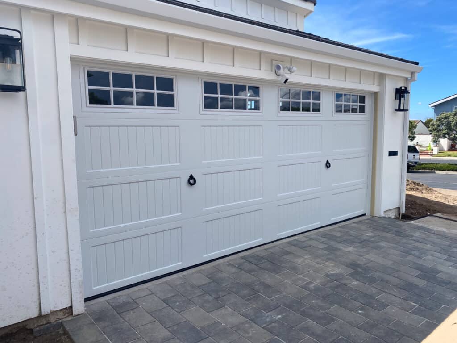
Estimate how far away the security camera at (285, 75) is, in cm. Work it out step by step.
Endpoints: (274, 70), (296, 70)
Physical size ≈ 32.2 cm
Apparent size = 296 - 274 = 22 px
Focal length ≈ 320 px
Distance = focal length * physical size / apparent size = 320 * 32.2 / 22 = 468.4 cm
